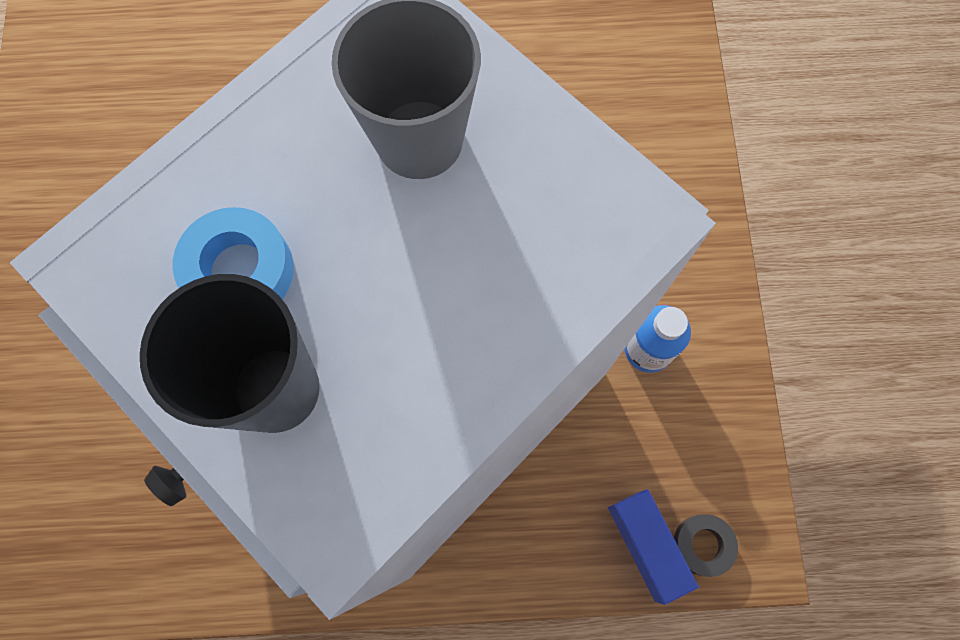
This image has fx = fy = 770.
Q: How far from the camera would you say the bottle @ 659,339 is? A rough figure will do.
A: Around 75 cm.
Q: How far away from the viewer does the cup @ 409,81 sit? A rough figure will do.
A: Around 44 cm.
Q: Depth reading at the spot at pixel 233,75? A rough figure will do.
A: Around 94 cm.
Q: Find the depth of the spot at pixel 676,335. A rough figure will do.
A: Around 74 cm.
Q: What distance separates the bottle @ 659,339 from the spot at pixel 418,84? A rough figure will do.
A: Around 41 cm.
